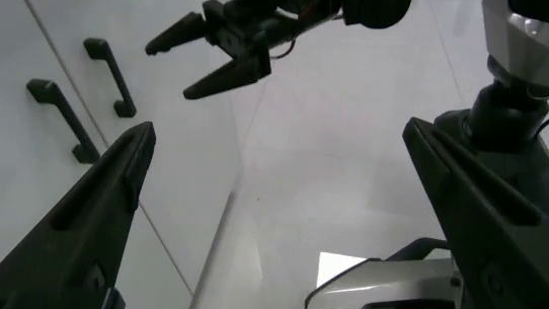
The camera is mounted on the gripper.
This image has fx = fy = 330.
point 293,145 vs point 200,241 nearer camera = point 200,241
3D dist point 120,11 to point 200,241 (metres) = 0.485
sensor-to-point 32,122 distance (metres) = 0.305
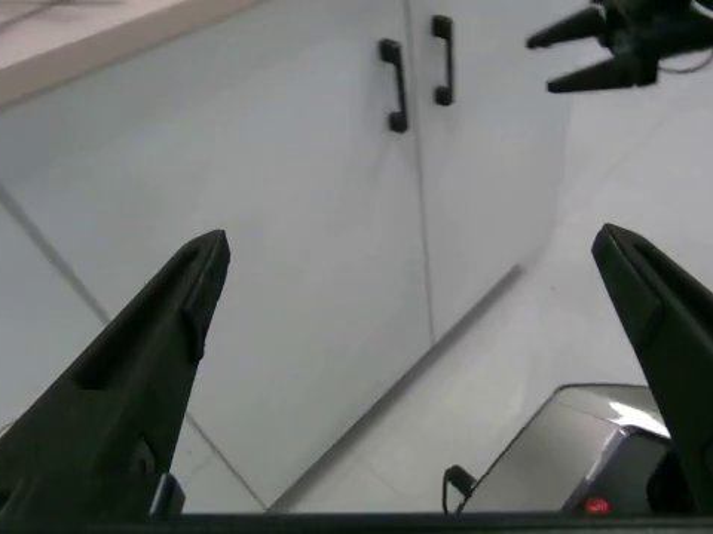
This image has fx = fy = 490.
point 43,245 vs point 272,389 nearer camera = point 43,245
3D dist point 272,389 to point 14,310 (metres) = 0.307
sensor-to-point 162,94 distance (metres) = 0.374
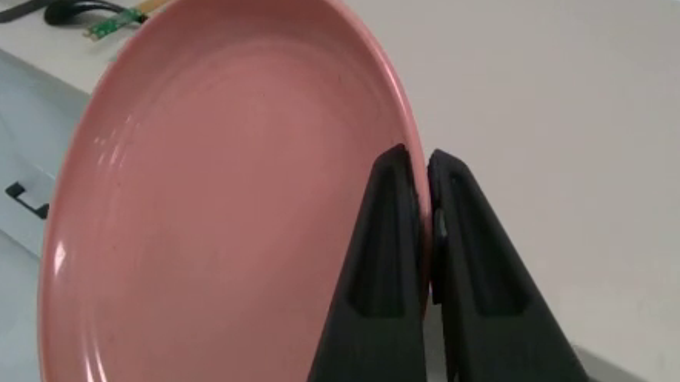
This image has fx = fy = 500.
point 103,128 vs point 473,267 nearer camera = point 473,267
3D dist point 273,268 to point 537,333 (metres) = 0.099
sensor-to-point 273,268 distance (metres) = 0.158
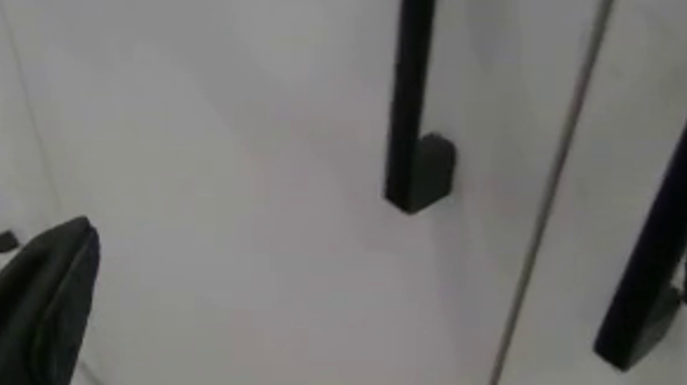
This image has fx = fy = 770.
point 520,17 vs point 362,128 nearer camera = point 520,17
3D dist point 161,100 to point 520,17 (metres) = 0.215
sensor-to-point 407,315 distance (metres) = 0.292
